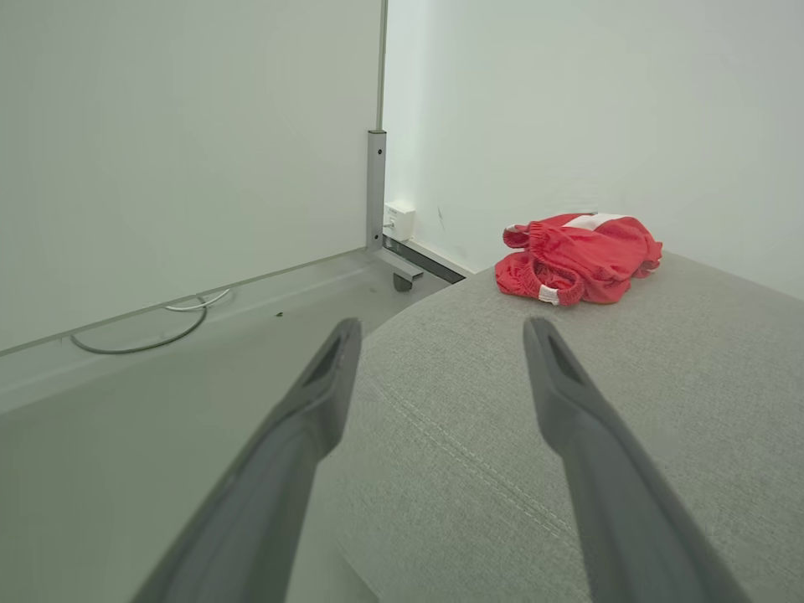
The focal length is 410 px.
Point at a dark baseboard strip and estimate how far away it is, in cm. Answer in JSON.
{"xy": [394, 245], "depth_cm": 118.6}
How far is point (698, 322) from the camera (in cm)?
38.3
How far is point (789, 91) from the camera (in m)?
0.561
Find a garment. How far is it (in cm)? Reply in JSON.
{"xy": [550, 275], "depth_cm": 40.2}
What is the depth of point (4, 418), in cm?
60.2
